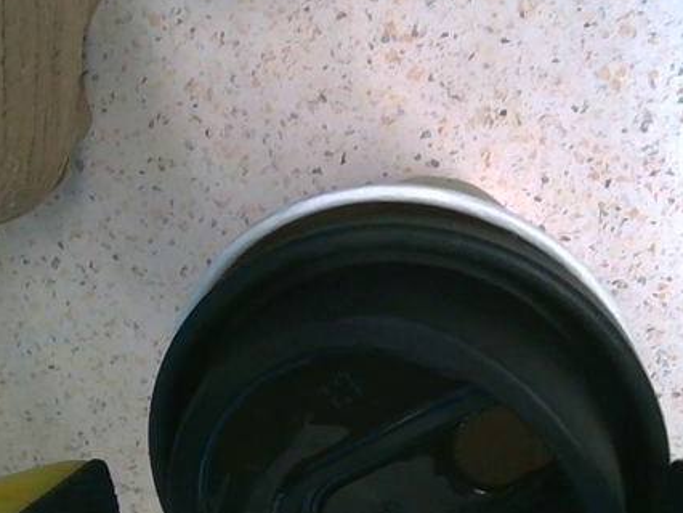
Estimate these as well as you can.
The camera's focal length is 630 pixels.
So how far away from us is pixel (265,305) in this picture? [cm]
9.7
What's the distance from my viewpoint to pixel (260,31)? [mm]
206
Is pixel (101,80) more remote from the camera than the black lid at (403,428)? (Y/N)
Y
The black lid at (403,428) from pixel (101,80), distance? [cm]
18.3
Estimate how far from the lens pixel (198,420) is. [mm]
93
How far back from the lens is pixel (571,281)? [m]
0.092
